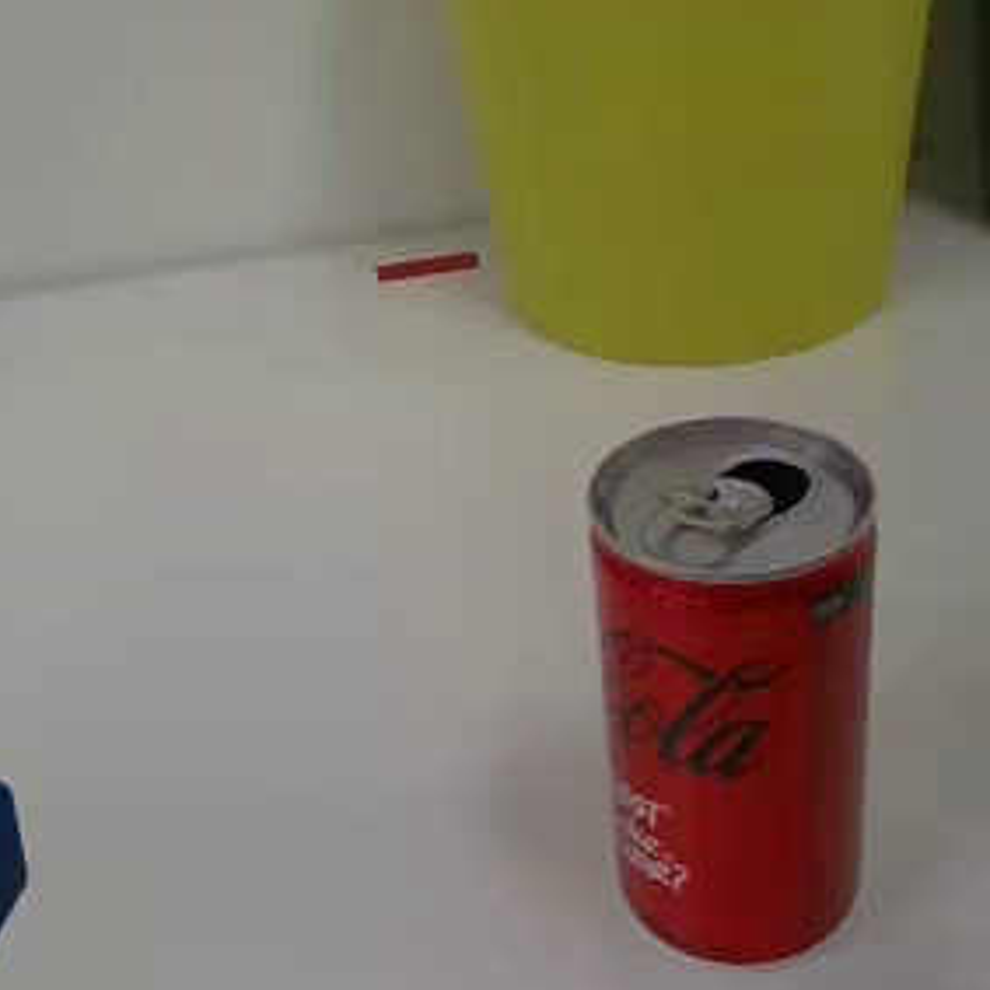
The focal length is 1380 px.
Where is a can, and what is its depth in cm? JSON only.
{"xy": [729, 687], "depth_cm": 24.2}
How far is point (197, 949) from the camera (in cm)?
29.8
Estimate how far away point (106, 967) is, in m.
0.30
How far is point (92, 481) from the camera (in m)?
0.49
